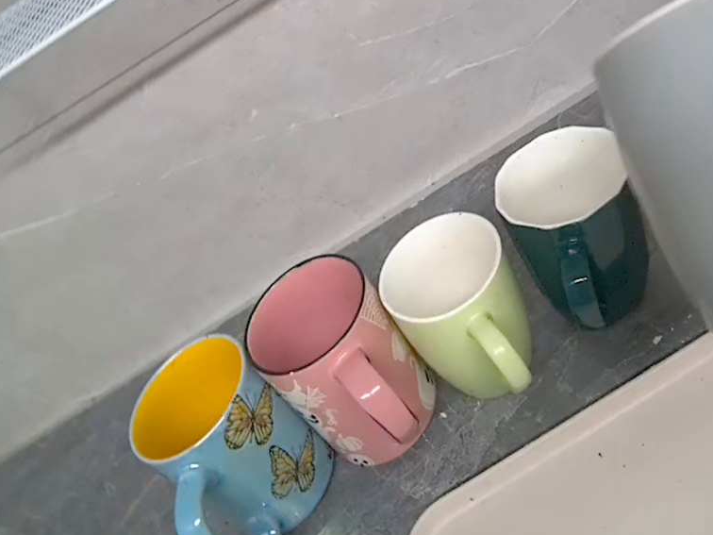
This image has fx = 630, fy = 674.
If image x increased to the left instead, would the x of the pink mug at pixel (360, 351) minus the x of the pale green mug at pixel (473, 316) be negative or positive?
positive
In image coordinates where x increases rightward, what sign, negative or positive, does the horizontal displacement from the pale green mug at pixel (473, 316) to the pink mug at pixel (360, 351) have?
negative
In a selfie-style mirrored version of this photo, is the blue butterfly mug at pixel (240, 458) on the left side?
no
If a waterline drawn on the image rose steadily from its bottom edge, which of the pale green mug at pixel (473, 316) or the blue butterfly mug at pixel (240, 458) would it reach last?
the pale green mug
